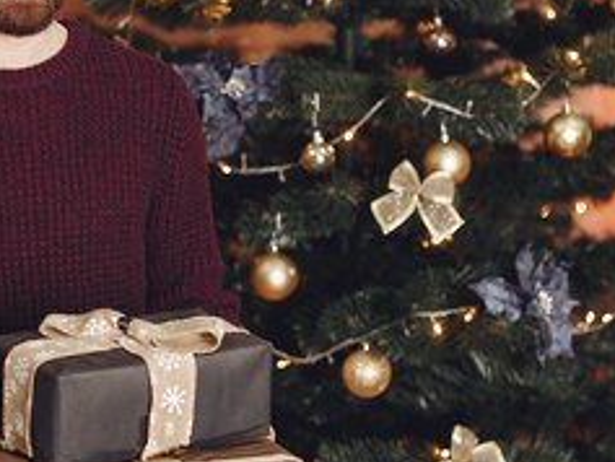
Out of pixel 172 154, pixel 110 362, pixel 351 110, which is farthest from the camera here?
pixel 351 110

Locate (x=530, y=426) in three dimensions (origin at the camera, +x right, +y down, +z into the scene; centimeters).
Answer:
(37, 33, 364)

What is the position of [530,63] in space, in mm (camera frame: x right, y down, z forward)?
(363, -273, 3541)

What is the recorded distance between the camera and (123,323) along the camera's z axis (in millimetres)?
2193

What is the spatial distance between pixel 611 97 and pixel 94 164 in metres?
2.60

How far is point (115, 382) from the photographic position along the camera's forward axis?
203 centimetres

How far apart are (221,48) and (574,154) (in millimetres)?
630

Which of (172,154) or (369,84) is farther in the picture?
(369,84)

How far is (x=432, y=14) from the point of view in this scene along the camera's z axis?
11.9ft

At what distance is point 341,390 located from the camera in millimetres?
3535

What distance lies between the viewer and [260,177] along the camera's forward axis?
355 centimetres

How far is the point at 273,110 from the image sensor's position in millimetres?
3411

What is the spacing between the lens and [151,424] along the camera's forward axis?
2.07 meters

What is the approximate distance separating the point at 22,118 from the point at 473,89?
1222 mm

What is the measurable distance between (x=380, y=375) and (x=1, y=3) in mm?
1248

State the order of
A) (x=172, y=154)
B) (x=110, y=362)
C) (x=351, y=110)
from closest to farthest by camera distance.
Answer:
(x=110, y=362)
(x=172, y=154)
(x=351, y=110)

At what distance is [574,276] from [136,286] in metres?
1.35

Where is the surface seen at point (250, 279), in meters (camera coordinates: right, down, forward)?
(-0.09, 0.08, 3.47)

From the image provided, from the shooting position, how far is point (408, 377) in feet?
11.4

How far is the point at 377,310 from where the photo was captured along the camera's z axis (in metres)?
3.41

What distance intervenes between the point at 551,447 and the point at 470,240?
378mm

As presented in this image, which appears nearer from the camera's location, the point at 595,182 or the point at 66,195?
the point at 66,195
